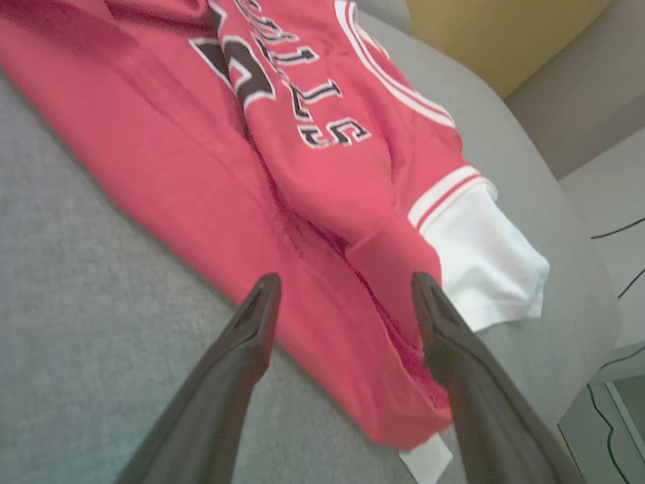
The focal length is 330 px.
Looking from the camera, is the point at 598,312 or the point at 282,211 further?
the point at 598,312

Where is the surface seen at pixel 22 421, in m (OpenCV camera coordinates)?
(-0.083, 0.050, 0.090)

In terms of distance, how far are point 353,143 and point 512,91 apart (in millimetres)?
783

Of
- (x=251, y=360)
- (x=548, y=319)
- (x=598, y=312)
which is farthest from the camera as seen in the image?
(x=598, y=312)

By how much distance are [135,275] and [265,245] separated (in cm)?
4.9

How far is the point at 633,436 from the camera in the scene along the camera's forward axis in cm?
67.2

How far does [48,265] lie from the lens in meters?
0.108

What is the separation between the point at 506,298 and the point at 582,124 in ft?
2.178

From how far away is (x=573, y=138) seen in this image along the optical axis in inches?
26.43

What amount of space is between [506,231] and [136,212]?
22.4cm

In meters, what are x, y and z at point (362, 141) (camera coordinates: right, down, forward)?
(0.024, -0.059, 0.196)

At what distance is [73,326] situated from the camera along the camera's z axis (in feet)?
0.345

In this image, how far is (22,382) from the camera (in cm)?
9.3

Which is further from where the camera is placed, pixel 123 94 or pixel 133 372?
pixel 123 94

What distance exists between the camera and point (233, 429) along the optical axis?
0.067 metres

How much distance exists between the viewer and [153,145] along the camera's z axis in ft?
0.443

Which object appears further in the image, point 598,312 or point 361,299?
point 598,312

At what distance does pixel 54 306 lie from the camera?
0.105 m

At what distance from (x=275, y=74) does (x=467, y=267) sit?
6.50 inches

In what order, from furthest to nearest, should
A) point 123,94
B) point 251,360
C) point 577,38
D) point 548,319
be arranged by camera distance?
point 577,38 > point 548,319 > point 123,94 > point 251,360

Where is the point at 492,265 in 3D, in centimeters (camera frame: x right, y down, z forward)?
(12.0, 1.7, 22.5)

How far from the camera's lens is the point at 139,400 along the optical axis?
0.106m

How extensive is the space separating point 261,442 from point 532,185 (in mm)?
466
